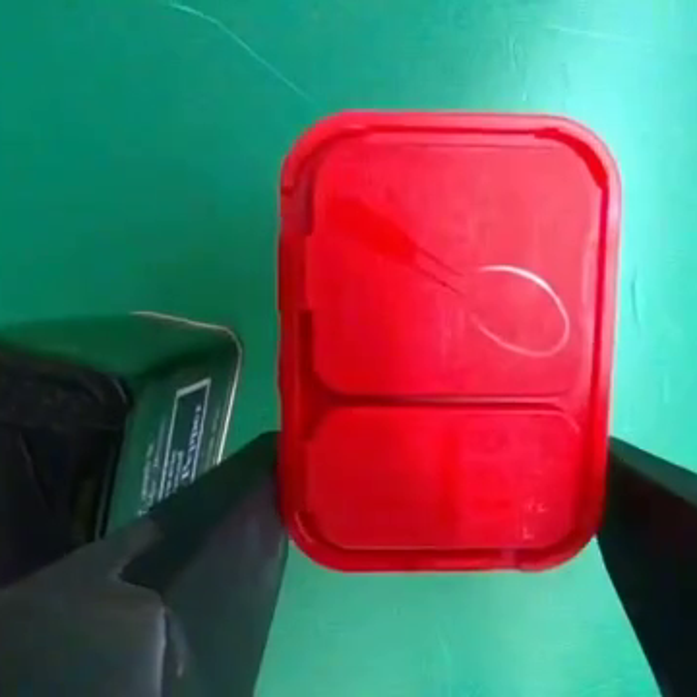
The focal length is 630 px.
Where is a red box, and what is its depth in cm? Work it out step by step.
Location: (448, 235)
Edge pixels: (442, 568), (451, 115)
Size in the image = sqrt((451 - 442)^2 + (568 - 115)^2) = 453 px
Real size ≈ 6.3 cm
Depth = focal length * real size / size in the image = 630 * 6.3 / 453 = 8.8 cm
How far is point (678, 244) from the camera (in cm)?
16.5
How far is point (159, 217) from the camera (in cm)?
16.2
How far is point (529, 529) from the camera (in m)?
0.091
